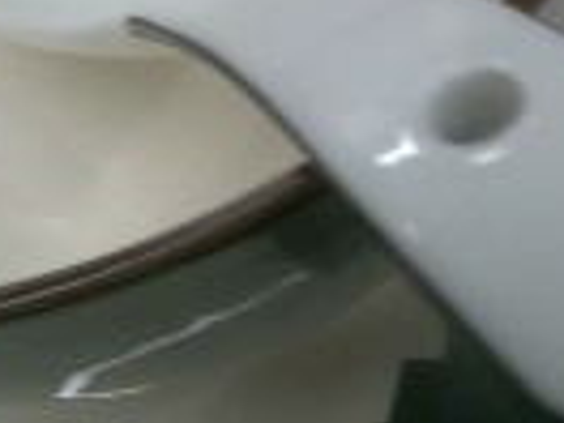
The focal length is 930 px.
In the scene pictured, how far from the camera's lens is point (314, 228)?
6.5 cm

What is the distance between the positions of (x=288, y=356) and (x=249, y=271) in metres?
0.06

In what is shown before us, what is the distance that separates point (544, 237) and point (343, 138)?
0.01 metres

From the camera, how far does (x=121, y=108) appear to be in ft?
0.44

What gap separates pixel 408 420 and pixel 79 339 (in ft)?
0.09

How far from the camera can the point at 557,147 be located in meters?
0.05

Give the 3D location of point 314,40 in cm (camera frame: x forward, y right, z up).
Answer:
(6.3, 0.2, 1.1)

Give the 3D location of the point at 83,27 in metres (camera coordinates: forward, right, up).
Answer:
(0.126, -0.024, 0.023)

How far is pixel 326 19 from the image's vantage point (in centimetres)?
6.4

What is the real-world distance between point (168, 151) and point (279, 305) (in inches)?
2.33

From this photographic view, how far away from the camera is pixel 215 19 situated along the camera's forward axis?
0.241 feet

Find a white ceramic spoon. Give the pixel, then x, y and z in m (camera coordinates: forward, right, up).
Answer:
(455, 143), at (0.050, 0.009, 0.004)

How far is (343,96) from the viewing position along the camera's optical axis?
5.7 cm

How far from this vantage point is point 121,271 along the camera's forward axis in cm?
6.2

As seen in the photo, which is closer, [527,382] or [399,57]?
[527,382]

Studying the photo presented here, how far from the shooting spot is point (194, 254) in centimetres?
6.2
